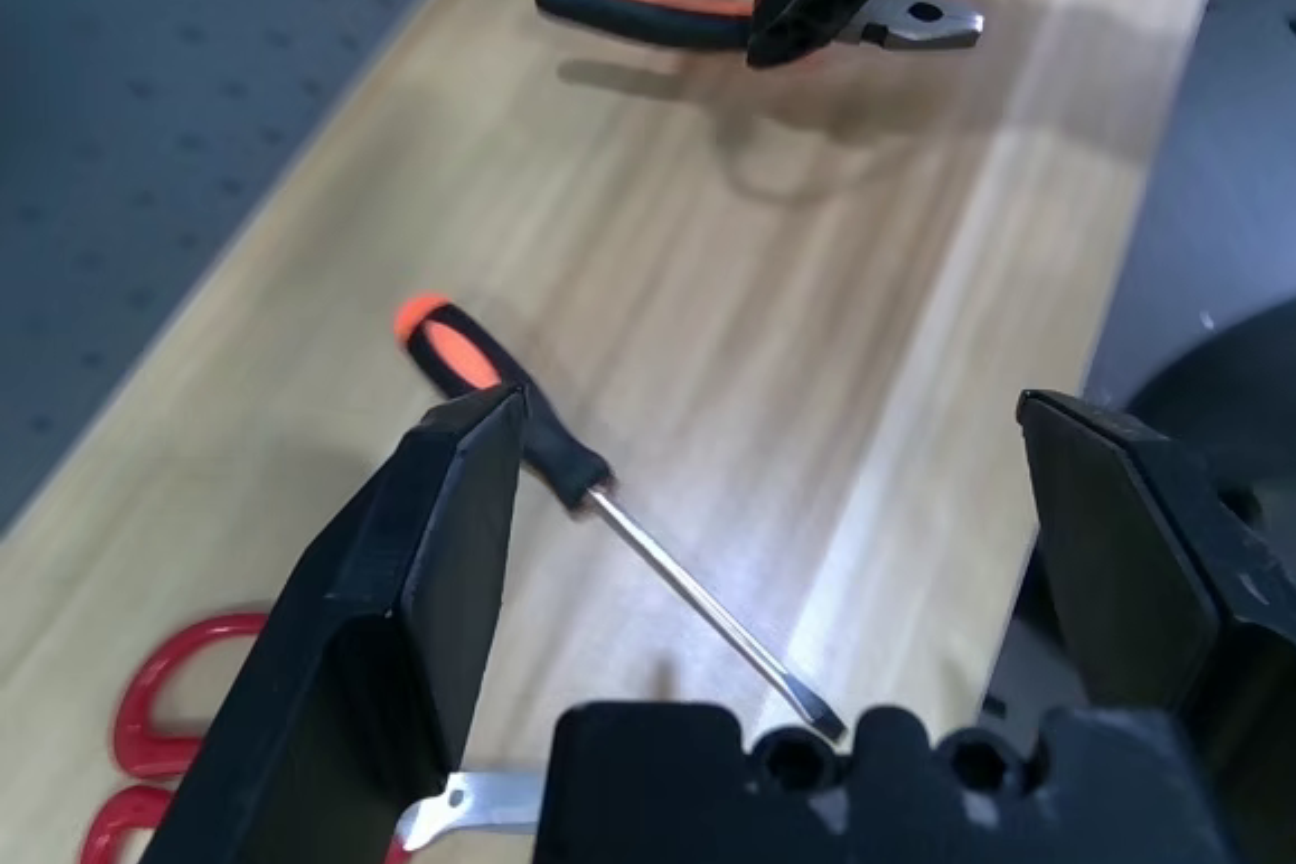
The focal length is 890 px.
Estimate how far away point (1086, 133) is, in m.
0.310
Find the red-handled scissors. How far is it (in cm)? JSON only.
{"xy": [146, 750], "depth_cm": 24.0}
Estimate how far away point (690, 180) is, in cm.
31.2
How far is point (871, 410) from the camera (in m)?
0.272
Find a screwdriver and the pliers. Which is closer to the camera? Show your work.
Screwdriver: pixel (455, 352), depth ≈ 26.5 cm
Pliers: pixel (907, 16), depth ≈ 30.6 cm
Depths: 26.5 < 30.6
Answer: screwdriver
